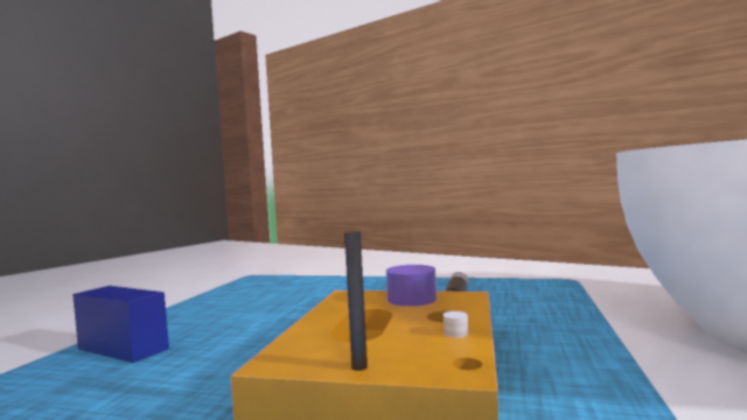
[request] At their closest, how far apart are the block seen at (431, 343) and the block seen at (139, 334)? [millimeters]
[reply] 102 mm
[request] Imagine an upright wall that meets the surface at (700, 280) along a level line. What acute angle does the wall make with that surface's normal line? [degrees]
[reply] 62 deg
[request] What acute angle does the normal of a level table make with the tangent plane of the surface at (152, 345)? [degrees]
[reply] 0 deg
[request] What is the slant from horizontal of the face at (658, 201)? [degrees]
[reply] 84 deg
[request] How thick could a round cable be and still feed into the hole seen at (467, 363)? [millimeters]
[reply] 14 mm
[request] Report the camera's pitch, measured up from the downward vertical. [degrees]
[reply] 86 deg
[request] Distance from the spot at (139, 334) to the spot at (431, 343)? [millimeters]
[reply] 195 mm
